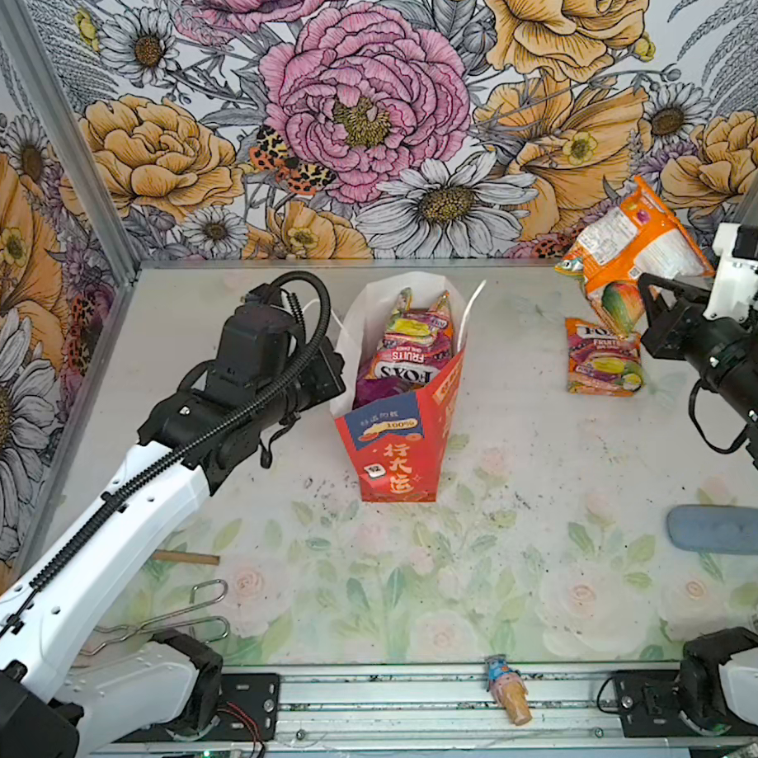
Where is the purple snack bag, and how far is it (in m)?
(366, 388), 0.896 m
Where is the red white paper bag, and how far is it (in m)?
(397, 447), 0.815 m
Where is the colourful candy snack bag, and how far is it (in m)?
(416, 343), 0.857 m
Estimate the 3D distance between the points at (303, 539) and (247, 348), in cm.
43.4
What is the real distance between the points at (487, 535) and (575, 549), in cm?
12.3
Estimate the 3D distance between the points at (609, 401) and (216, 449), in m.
0.724
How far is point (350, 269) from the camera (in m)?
1.265
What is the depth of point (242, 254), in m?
1.269
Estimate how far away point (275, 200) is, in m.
1.163
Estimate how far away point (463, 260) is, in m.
1.280
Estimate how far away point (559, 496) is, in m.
0.932
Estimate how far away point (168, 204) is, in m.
1.172
